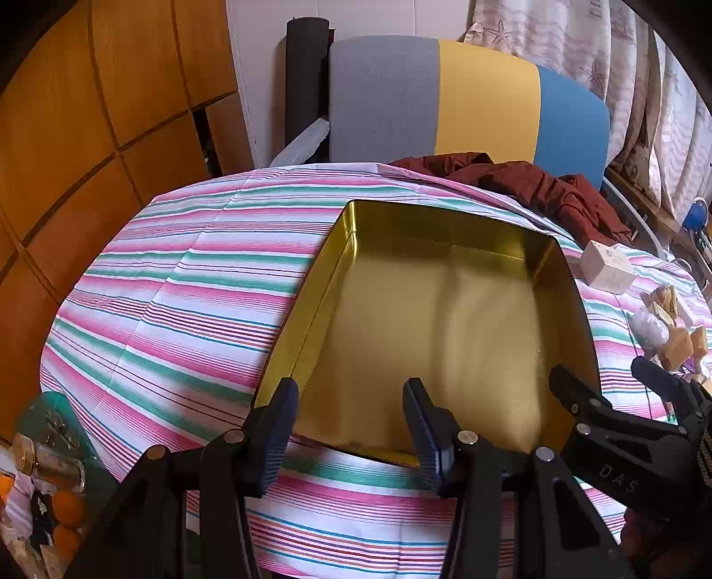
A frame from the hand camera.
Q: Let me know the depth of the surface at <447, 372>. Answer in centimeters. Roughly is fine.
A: 23 cm
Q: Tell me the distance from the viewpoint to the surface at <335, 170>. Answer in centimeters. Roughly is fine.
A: 47 cm
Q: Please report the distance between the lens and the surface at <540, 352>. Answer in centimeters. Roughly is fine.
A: 24 cm
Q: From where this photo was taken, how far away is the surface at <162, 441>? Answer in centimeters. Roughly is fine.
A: 20 cm
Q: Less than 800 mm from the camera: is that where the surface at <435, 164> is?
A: Yes
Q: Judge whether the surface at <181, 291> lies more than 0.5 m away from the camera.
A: No
